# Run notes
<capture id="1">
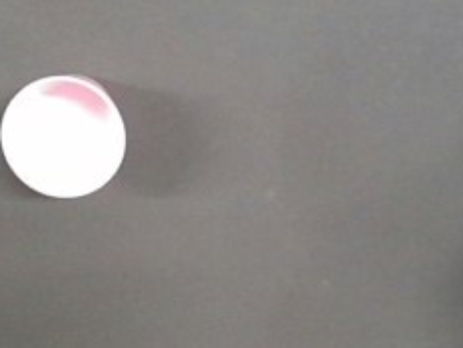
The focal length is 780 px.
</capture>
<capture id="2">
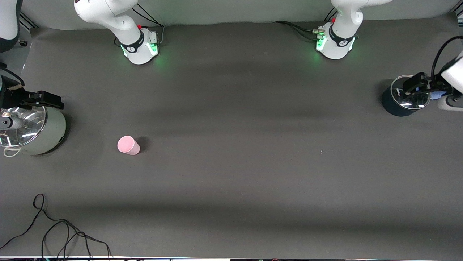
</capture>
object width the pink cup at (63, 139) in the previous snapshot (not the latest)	79 millimeters
